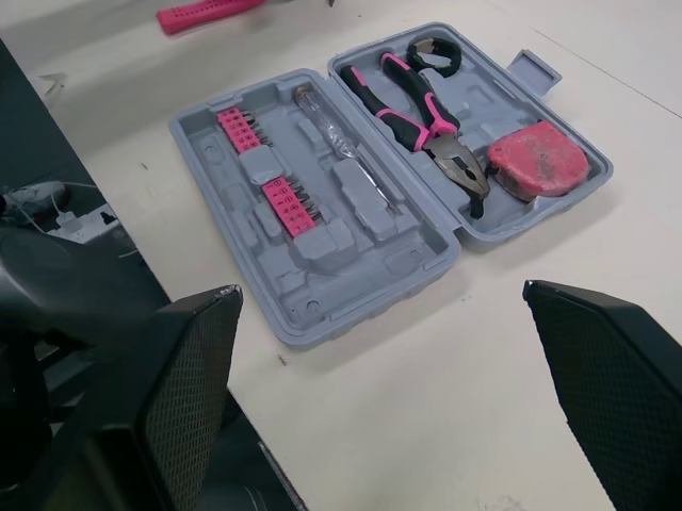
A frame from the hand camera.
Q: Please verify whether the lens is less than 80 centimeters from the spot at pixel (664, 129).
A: Yep.
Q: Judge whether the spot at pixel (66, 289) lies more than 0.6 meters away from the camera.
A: Nope.
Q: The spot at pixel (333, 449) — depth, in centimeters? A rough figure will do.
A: 22 centimeters.
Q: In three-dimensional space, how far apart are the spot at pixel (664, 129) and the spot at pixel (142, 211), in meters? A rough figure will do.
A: 0.41 meters.
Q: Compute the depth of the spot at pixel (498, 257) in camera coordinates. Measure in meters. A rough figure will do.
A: 0.27 meters.
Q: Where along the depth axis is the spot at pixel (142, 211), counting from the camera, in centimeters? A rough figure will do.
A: 29 centimeters.
